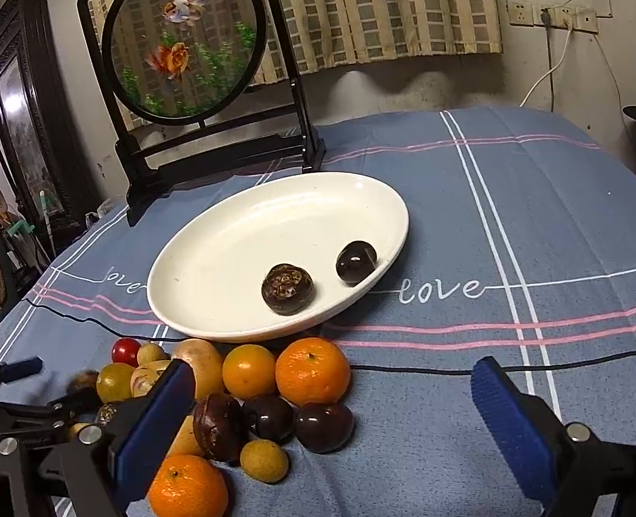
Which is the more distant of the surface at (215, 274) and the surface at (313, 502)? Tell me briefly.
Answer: Probably the surface at (215, 274).
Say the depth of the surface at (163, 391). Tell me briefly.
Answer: About 3.4 in from the camera.
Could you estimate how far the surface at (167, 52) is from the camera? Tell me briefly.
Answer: Estimated at 17.2 in.
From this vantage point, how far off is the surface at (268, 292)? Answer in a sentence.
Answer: Its depth is about 10.1 in.
